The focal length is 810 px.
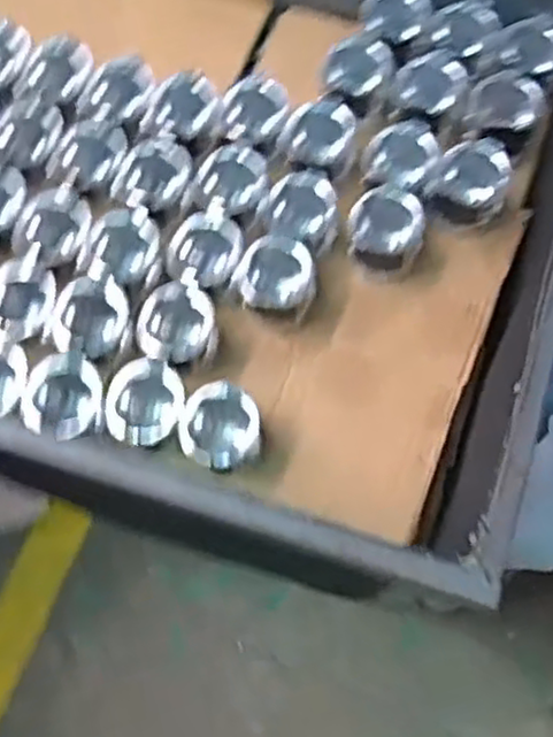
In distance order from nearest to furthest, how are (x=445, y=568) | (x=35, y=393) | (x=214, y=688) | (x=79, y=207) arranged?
1. (x=445, y=568)
2. (x=35, y=393)
3. (x=79, y=207)
4. (x=214, y=688)

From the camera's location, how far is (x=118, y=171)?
0.99 m

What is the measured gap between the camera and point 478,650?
45.92 inches

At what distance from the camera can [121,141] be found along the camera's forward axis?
100.5cm

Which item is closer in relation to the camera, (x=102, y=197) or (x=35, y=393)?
(x=35, y=393)

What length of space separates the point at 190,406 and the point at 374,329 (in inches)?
9.73

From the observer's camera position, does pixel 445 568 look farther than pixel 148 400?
No

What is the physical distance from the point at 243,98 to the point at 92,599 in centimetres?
73.0

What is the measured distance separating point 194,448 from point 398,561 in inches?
11.43

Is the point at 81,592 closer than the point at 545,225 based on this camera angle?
No

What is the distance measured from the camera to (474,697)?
114.8 centimetres

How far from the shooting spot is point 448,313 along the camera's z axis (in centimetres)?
97.6

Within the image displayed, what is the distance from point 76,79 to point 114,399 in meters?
0.43

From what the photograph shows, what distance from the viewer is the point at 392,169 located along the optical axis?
991mm

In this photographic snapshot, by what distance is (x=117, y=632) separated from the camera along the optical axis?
3.833 feet

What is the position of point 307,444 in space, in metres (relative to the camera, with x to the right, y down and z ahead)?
(0.036, 0.088, 0.929)

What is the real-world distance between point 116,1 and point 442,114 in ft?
1.76

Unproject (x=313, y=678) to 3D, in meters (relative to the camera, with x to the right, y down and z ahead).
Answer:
(0.054, 0.453, 1.151)

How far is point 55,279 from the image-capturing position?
0.92 metres

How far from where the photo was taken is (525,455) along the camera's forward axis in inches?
24.57

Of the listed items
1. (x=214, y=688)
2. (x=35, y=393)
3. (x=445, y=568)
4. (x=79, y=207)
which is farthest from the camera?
(x=214, y=688)

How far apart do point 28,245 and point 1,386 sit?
0.579 feet

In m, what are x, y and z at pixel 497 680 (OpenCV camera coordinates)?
(0.325, 0.458, 1.156)
